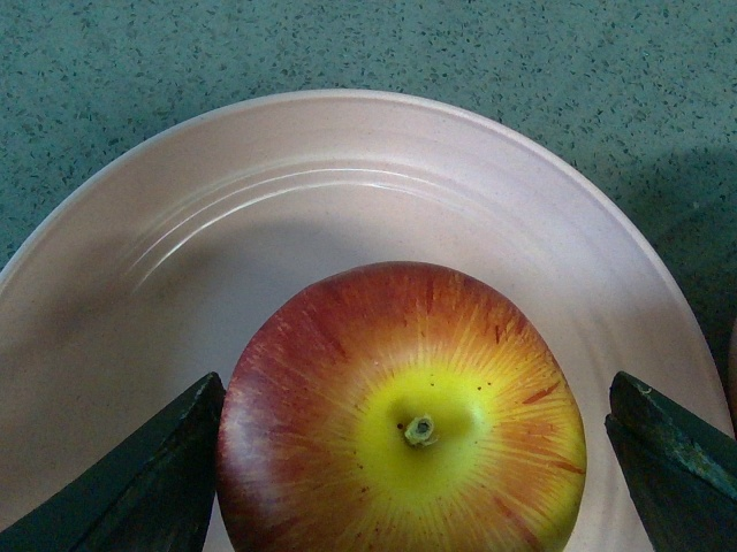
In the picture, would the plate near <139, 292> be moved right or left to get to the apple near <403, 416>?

right

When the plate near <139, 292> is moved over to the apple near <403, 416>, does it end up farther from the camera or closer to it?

closer

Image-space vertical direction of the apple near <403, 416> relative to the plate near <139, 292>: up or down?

down

